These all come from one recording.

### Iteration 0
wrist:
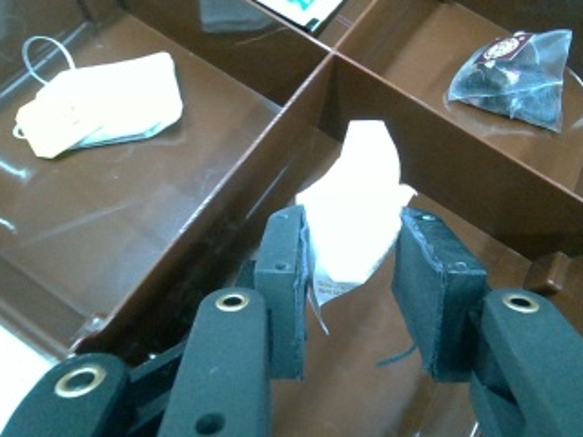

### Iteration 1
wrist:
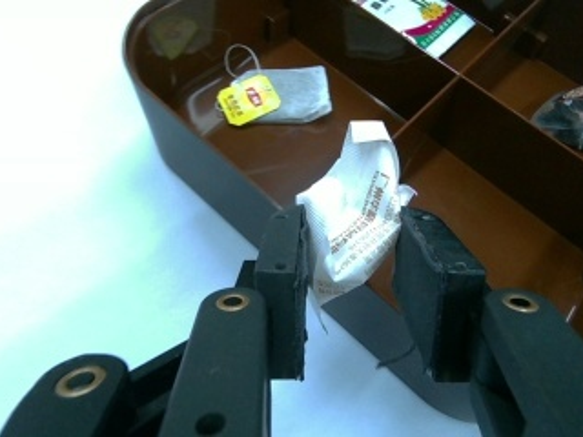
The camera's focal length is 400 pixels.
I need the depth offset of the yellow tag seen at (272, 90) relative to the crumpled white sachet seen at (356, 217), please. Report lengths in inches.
Approximately 5.2in

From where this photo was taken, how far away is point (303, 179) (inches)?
Approximately 8.6in

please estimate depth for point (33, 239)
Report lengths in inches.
Approximately 7.8in

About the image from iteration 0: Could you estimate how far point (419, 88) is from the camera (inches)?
Approximately 7.9in

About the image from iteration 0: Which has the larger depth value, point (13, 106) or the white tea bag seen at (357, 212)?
Point (13, 106)

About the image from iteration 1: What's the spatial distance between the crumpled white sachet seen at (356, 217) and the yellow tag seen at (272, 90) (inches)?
Approximately 6.1in

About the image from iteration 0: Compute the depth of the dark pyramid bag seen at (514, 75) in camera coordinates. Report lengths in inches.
Approximately 7.1in

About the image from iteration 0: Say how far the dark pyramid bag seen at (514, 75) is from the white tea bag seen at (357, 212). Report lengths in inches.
Approximately 5.4in

